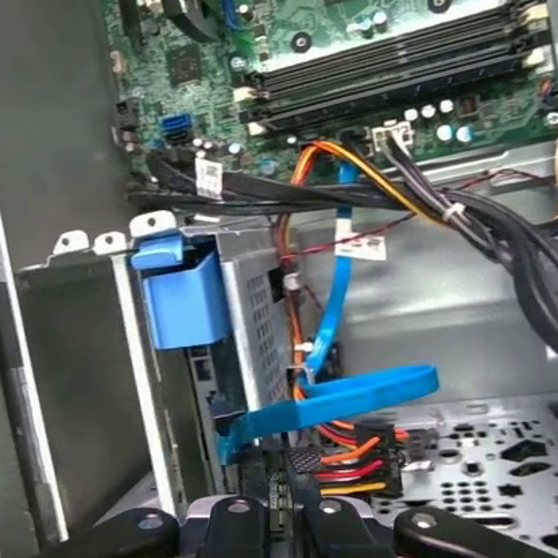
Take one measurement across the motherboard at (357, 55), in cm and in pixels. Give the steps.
Physical span ≈ 24.5 cm
Opposite edges: (112, 58), (551, 54)
Span in pixels = √((551 - 112)² + (58 - 54)²) = 439 px
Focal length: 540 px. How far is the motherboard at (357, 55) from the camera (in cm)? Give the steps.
Depth = focal length · physical span / span in pixels = 540 · 24.5 / 439 = 30.1 cm
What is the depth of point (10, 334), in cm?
19.5
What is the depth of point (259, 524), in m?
0.106
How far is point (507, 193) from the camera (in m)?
0.286
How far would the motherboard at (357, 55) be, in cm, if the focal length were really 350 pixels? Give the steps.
Depth = focal length · physical span / span in pixels = 350 · 24.5 / 439 = 19.5 cm
